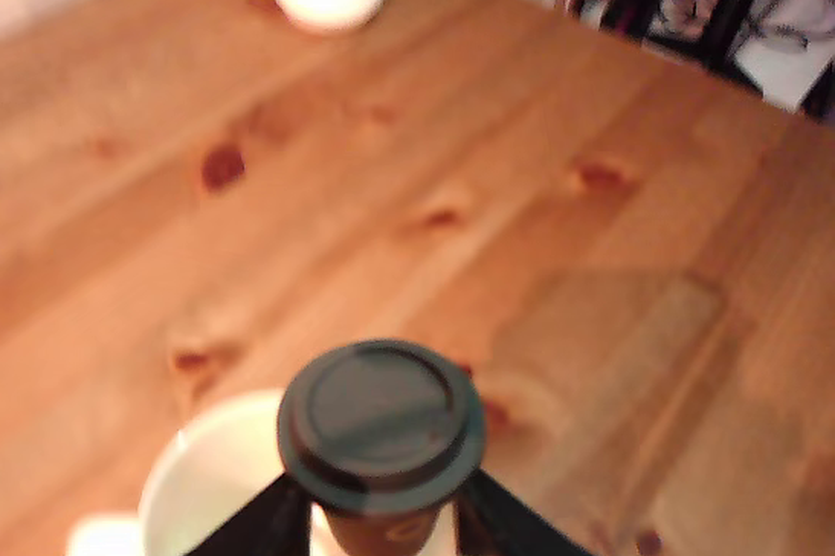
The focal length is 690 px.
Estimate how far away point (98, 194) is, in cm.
40.7
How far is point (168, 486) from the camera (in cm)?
21.6
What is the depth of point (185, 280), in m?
0.371
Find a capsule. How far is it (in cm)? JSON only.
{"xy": [382, 434], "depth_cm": 11.2}
